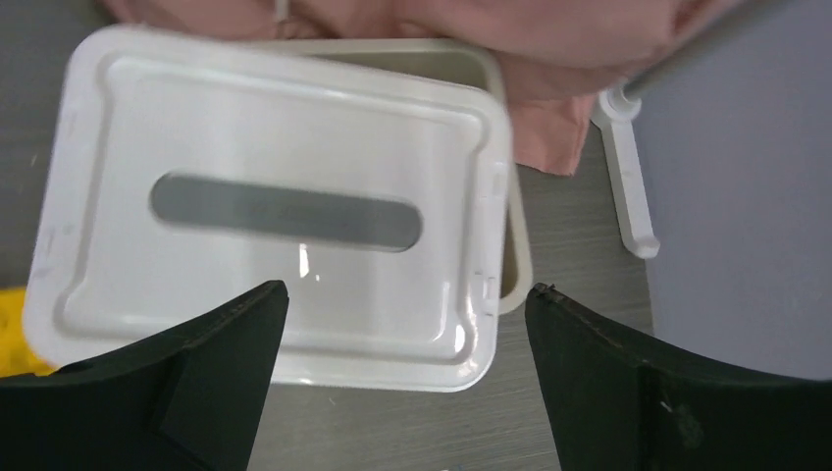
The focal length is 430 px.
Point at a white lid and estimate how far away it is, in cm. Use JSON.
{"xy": [255, 166], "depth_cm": 27.8}
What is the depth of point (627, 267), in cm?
50.4
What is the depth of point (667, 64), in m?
0.449
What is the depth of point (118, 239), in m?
0.257
